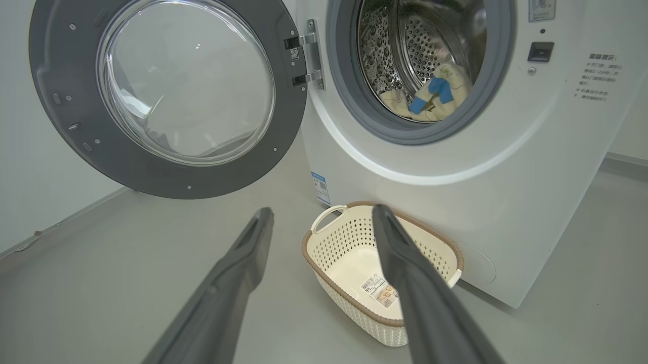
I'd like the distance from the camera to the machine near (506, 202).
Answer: Somewhere near 0.362 m.
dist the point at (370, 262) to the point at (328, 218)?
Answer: Around 0.195 m, point to point.
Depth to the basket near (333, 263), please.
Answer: Maybe 0.616 m.
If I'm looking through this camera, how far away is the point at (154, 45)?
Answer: About 0.368 m from the camera.
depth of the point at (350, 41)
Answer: 0.496 m.
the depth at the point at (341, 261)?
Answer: I'd say 0.625 m.
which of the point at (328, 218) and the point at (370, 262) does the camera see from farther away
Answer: The point at (328, 218) is farther.
